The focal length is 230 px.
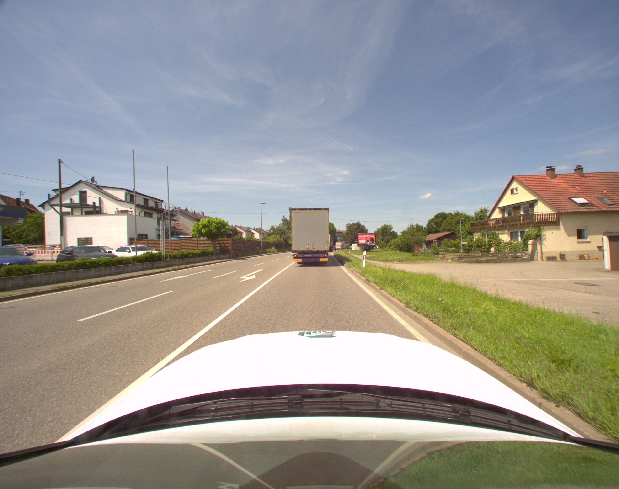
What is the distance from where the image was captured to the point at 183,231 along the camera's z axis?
38.2m

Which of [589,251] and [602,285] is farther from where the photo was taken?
[589,251]

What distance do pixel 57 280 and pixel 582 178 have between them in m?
43.5

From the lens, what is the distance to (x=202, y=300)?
645 cm

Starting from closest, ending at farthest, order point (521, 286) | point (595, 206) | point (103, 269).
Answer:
point (521, 286) < point (103, 269) < point (595, 206)

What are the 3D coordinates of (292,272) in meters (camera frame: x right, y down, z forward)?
(-1.19, 1.59, 12.86)

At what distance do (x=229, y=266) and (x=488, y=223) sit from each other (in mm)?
29591

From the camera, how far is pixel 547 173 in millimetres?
26074

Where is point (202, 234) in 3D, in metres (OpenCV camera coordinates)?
(-10.96, -0.88, 22.88)

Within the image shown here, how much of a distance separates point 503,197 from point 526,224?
6962 mm

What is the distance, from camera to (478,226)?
96.9 ft

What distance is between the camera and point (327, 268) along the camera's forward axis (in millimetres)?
14940

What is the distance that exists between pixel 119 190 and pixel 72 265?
1077 inches

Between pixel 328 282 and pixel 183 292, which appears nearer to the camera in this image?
pixel 183 292

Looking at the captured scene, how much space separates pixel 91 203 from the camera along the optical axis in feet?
98.4

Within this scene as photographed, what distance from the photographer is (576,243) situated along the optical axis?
21.8 m

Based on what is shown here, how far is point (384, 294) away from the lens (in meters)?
6.56

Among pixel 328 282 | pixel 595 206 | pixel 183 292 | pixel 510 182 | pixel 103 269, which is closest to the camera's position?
pixel 183 292

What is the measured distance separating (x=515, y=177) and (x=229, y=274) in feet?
106

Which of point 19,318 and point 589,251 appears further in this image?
point 589,251

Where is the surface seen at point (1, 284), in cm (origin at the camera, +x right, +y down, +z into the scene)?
(-1030, 134, 765)

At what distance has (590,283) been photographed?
11151 mm

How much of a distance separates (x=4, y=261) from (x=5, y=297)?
4.24 m
